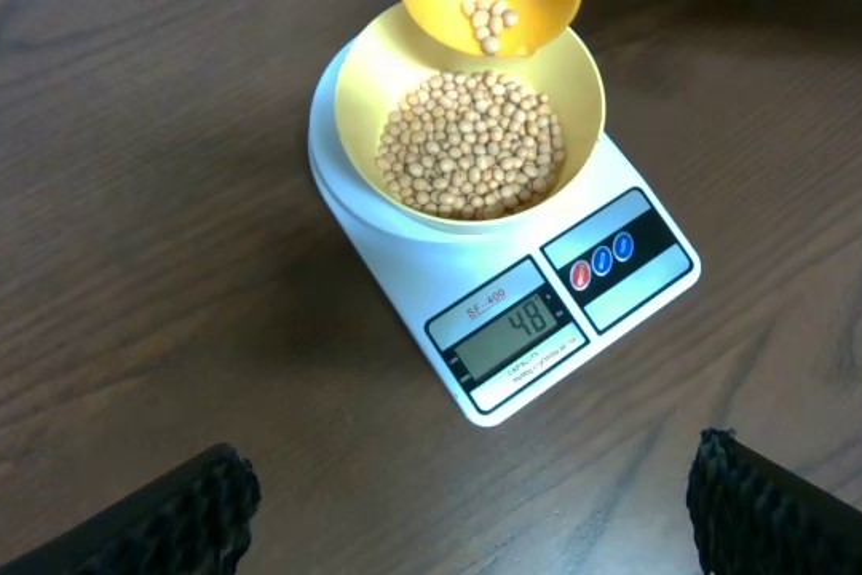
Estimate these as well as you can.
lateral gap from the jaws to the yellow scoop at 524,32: Right: 2.3 cm.
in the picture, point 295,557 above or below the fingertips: Below.
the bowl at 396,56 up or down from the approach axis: Up.
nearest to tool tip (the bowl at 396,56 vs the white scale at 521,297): The white scale.
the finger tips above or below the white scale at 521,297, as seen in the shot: Below.
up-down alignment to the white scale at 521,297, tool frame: Down: 5.1 cm.
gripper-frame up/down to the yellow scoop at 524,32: Up: 7.3 cm.
